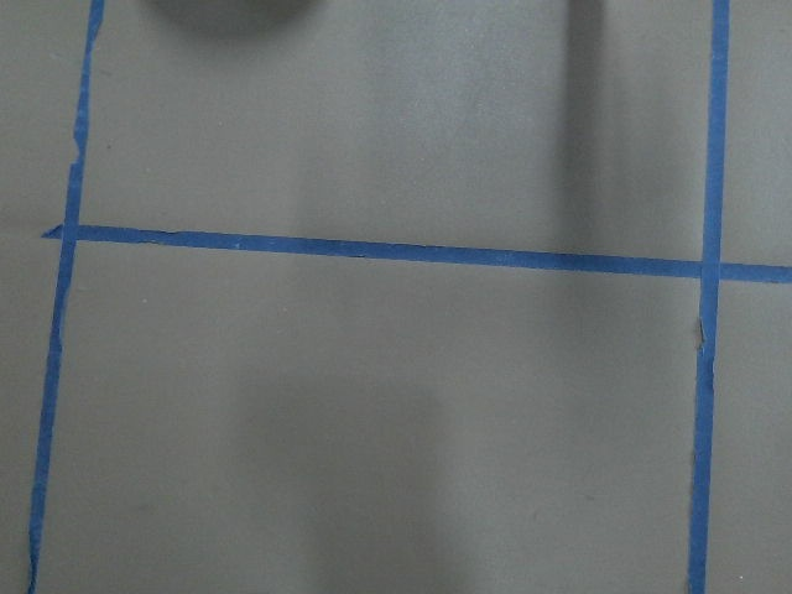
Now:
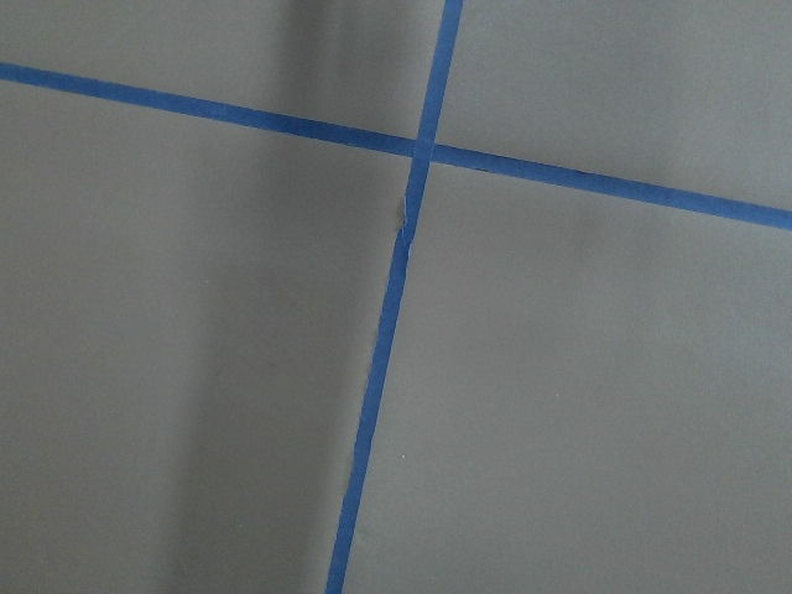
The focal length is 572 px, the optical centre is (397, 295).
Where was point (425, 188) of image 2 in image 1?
[718, 306]
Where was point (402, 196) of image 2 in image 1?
[697, 315]
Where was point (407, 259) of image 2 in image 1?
[712, 376]
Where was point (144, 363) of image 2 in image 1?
[455, 513]
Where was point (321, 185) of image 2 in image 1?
[614, 314]
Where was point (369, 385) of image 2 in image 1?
[693, 509]
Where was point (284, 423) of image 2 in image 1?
[609, 560]
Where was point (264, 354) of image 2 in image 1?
[579, 489]
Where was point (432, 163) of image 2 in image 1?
[721, 281]
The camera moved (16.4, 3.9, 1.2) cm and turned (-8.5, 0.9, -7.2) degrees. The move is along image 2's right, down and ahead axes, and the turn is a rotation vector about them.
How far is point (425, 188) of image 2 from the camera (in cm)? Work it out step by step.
In image 1: (718, 306)
Lens distortion: small
Without the rotation = (718, 306) rotated by (8.5, -0.9, 7.2) degrees = (709, 261)
Disparity in x = 709 − 425 = 284 px
Pixels from centre = 709 − 397 = 312 px
Depth = (focal length × move right − pixels from centre × move ahead) / disparity = (572 × 16.4 − 312 × 1.2) / 284 = (9380.8 − 374.4) / 284 = 9006.4 / 284 = 31.7 cm
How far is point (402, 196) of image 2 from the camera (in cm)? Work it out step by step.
In image 1: (697, 315)
Lens distortion: small
Without the rotation = (697, 315) rotated by (8.5, -0.9, 7.2) degrees = (686, 267)
Disparity in x = 686 − 402 = 284 px
Pixels from centre = 686 − 397 = 289 px
Depth = (focal length × move right − pixels from centre × move ahead) / disparity = (572 × 16.4 − 289 × 1.2) / 284 = (9380.8 − 346.8) / 284 = 9034 / 284 = 31.8 cm
